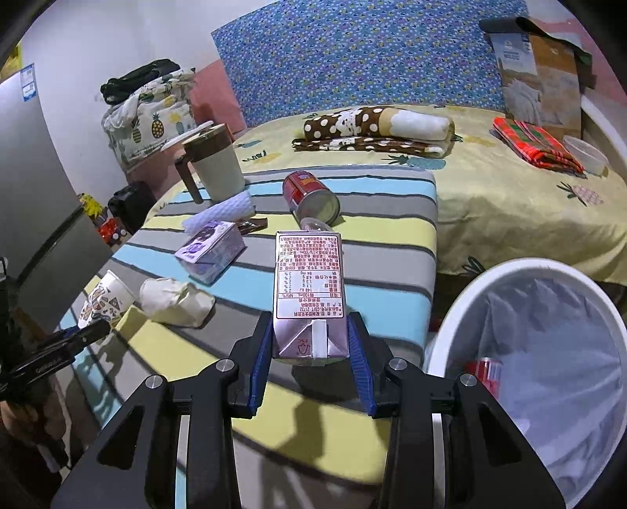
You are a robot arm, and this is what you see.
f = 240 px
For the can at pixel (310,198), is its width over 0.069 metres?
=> no
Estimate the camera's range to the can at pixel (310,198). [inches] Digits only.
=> 10.0
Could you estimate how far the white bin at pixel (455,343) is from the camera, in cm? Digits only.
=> 15.0
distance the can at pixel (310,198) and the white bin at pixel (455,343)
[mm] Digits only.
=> 199
